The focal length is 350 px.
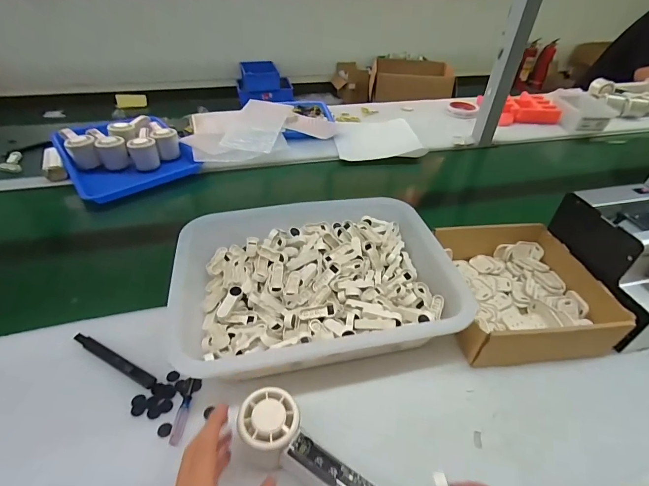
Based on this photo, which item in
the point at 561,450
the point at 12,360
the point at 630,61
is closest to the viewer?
the point at 561,450

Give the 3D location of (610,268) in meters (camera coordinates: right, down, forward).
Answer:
(0.368, 0.033, 0.450)

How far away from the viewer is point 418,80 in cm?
261.7

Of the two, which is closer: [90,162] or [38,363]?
[38,363]

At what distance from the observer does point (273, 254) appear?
1.655ft

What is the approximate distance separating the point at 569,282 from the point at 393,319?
0.932 ft

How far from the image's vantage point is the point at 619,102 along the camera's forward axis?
106.9 centimetres

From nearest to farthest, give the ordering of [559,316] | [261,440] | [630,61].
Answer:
[261,440]
[559,316]
[630,61]

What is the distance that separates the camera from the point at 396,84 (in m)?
2.60

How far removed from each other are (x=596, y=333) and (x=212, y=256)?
0.51 metres

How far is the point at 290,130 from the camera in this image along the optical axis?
2.909 ft

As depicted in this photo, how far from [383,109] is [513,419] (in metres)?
0.95

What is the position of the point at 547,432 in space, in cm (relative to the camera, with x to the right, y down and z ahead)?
(24.6, 20.9, 38.6)

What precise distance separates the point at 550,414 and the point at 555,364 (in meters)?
0.07

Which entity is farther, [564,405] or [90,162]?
[90,162]

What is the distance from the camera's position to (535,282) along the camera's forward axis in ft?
1.72

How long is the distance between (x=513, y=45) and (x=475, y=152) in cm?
26.5

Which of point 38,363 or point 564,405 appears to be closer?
point 564,405

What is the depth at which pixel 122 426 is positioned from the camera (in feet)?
2.16

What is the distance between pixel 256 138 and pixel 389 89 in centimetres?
211.6

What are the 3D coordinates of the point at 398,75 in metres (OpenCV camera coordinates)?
(0.546, -1.236, 2.582)

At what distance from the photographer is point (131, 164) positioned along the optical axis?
79.0 centimetres

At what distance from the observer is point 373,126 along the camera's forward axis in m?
0.95
